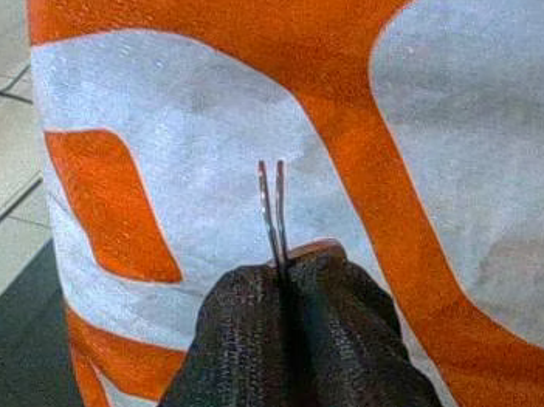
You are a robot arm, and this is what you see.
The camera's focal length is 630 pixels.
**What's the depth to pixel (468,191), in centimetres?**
about 15.2 cm

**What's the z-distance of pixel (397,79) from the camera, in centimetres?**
about 14.5 cm

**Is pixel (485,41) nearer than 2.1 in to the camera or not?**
no

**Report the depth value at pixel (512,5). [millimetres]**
about 129 mm

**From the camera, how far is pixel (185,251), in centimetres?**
about 19.4 cm

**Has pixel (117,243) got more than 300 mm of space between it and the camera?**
no

